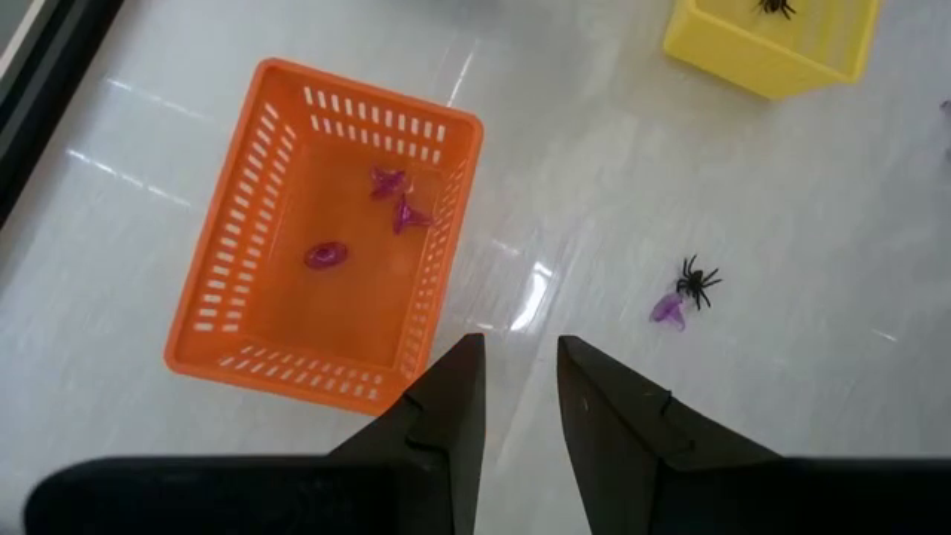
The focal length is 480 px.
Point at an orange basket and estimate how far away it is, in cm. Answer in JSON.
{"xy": [294, 332], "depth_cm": 27.0}
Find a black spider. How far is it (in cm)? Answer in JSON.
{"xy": [691, 283], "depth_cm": 30.8}
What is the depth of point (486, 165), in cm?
30.0
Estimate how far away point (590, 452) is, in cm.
8.4
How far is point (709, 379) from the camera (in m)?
0.30
